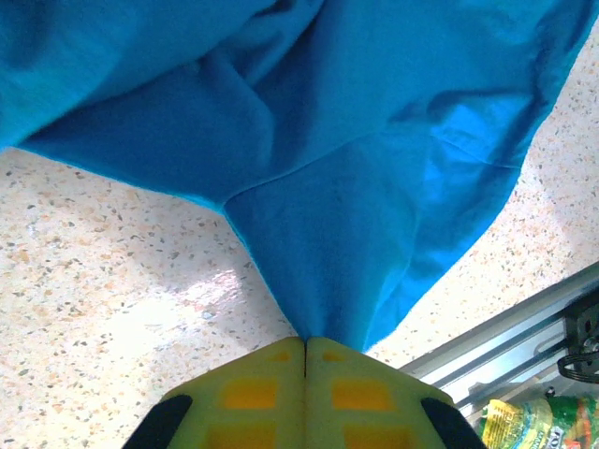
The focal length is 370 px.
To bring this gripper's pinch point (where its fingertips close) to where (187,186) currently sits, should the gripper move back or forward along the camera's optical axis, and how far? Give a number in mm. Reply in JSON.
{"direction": "forward", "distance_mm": 75}

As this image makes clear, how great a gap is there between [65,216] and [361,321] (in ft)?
0.469

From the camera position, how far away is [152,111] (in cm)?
15.8

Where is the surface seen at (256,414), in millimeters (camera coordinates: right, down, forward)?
(-7, 32, 61)

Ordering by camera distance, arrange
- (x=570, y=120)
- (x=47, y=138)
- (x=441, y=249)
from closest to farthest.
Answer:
(x=47, y=138), (x=441, y=249), (x=570, y=120)

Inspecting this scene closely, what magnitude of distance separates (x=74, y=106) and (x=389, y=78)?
146mm

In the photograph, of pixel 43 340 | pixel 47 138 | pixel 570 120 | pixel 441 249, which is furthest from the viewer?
pixel 570 120

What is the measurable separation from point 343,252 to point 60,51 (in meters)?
0.142

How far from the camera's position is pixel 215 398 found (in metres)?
0.063

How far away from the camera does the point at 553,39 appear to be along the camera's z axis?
0.699 ft

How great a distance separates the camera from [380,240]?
192mm

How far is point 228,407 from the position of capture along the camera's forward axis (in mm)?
65

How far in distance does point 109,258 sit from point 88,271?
1.1cm

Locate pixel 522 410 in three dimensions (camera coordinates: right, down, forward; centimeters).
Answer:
(16.5, 13.7, 26.6)

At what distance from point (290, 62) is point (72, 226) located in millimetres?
127

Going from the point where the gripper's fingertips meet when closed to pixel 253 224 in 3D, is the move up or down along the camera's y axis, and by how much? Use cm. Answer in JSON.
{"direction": "up", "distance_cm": 3.4}

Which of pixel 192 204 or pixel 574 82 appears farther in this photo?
pixel 574 82

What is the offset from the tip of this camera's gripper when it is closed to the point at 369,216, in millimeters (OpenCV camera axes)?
(35, -38, 98)

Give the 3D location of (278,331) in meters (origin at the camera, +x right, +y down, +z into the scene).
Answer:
(-0.012, 0.063, 0.212)

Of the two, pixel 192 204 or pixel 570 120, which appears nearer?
pixel 192 204

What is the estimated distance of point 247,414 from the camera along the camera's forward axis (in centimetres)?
6.1

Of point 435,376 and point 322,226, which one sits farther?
point 435,376

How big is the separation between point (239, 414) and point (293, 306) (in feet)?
0.336

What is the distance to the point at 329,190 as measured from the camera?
185 mm

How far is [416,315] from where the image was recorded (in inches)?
9.47

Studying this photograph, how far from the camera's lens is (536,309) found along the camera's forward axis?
275 millimetres

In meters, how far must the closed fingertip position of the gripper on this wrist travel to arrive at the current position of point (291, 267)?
0.079
